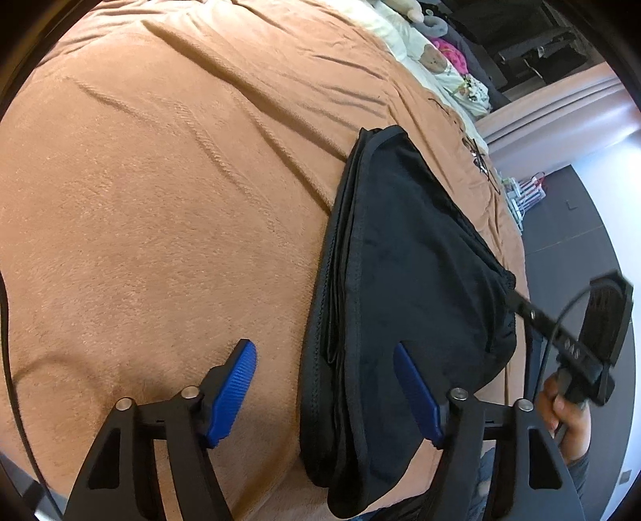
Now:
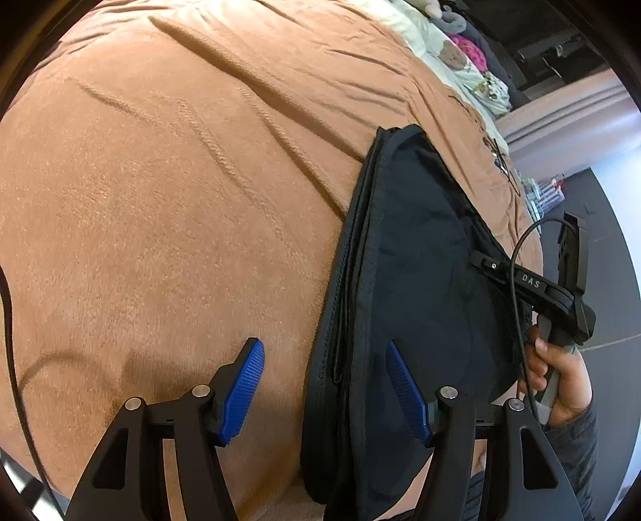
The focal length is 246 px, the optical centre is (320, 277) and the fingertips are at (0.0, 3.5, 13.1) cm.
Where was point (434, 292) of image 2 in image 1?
[417, 281]
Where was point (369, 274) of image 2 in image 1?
[355, 262]
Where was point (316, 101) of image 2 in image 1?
[302, 105]
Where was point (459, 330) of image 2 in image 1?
[443, 318]
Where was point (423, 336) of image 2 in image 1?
[410, 323]
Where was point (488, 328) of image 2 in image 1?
[472, 316]
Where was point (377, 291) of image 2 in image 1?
[363, 277]
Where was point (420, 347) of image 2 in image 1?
[407, 333]
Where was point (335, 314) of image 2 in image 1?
[326, 298]
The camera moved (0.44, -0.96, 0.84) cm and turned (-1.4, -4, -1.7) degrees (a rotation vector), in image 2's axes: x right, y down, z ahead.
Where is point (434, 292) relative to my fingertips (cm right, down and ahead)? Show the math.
Same point in image 1: (417, 281)
Lens distortion: small
With the camera's turn undone = (417, 281) rotated by (1.4, 4, 1.7) degrees = (437, 278)
Parallax in y = 278 − 292 = -14 px
Pixels from centre = 278 − 277 = 1 px
Depth = (focal length × move down − pixels from centre × move ahead) ÷ parallax = (246 × (-0.96) − 1 × 0.84) ÷ (-14) = (-236.16 − 0.84) ÷ (-14) = -237 ÷ (-14) = 16.9 cm
Right of the camera ≈ 8.4 cm
Down from the camera ≈ 1.1 cm
Offset = (right, down, depth) − fingertips = (8.4, 1.1, 16.9) − (0.0, 3.5, 13.1) = (8.4, -2.4, 3.8) cm
Between the fingers? no
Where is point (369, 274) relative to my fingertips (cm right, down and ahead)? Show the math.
Same point in image 1: (355, 262)
Lens distortion: small
With the camera's turn undone = (355, 262) rotated by (1.4, 4, 1.7) degrees = (373, 257)
Parallax in y = 257 − 274 = -17 px
Pixels from centre = 257 − 277 = -20 px
Depth = (focal length × move down − pixels from centre × move ahead) ÷ parallax = (246 × (-0.96) − (-20) × 0.84) ÷ (-17) = (-236.16 − (-16.8)) ÷ (-17) = -219.36 ÷ (-17) = 12.9 cm
Right of the camera = (x − centre x) × depth ÷ focal length = (369 − 320) × 12.9 ÷ 246 = 2.6 cm
Down from the camera = (y − centre y) × depth ÷ focal length = (274 − 277) × 12.9 ÷ 246 = -0.2 cm
Offset = (right, down, depth) − fingertips = (2.6, -0.2, 12.9) − (0.0, 3.5, 13.1) = (2.6, -3.7, -0.2) cm
Between the fingers? no
